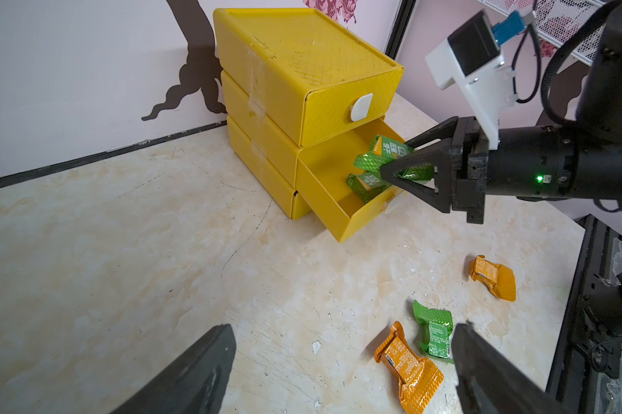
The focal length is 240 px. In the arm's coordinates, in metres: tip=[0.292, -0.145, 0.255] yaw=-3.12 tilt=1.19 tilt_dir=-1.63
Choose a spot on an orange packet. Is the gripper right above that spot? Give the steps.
Orange packet: pixel (416, 371)
Spot straight below the gripper: (296, 395)
Error right in the image ≈ 0.149 m
Error up in the image ≈ 0.024 m
Image right, in the arm's axes = (cos(yaw), sin(yaw)) = (cos(-3.12), sin(-3.12)) = (-1.000, -0.022)
Image up, in the arm's axes = (-sin(yaw), cos(yaw)) = (0.022, -1.000)
Move = error right × image right + error up × image up = 0.149 × (-1.000, -0.022) + 0.024 × (0.022, -1.000) = (-0.148, -0.027) m
Goal = tip + move = (0.292, -0.145) + (-0.148, -0.027) = (0.144, -0.172) m
Length of the move = √((-0.148)² + (-0.027)²) = 0.150 m
Lined up (within 0.02 m)? 0.150 ≥ 0.02, so no
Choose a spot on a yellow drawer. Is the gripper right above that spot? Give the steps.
Yellow drawer: pixel (288, 199)
Spot straight below the gripper: (296, 395)
Error right in the image ≈ -0.041 m
Error up in the image ≈ 0.225 m
Image right, in the arm's axes = (cos(yaw), sin(yaw)) = (cos(-3.12), sin(-3.12)) = (-1.000, -0.022)
Image up, in the arm's axes = (-sin(yaw), cos(yaw)) = (0.022, -1.000)
Move = error right × image right + error up × image up = -0.041 × (-1.000, -0.022) + 0.225 × (0.022, -1.000) = (0.046, -0.224) m
Goal = tip + move = (0.292, -0.145) + (0.046, -0.224) = (0.338, -0.369) m
Length of the move = √(0.046² + (-0.224)²) = 0.229 m
Lined up (within 0.02 m)? 0.229 ≥ 0.02, so no
